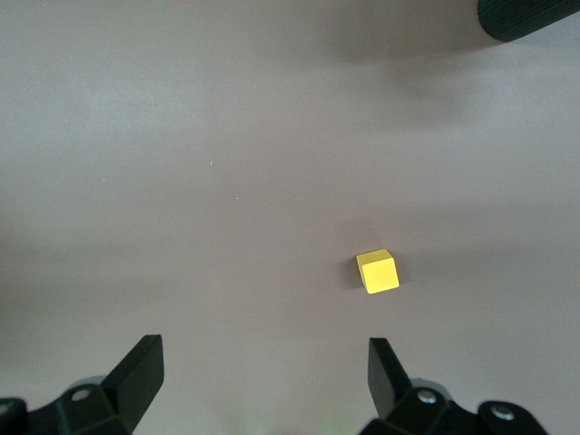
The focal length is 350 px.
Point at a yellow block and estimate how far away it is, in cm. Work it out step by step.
Pixel: (377, 269)
Edge pixels: (373, 251), (382, 290)
Apparent size = √((382 - 373)² + (290 - 251)²) = 40 px
Physical size ≈ 6.3 cm
Distance from the camera = focal length × physical size / apparent size = 350 × 6.3 / 40 = 55.1 cm
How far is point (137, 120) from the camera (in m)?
0.535
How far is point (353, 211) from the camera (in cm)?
56.3
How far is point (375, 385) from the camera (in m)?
0.133
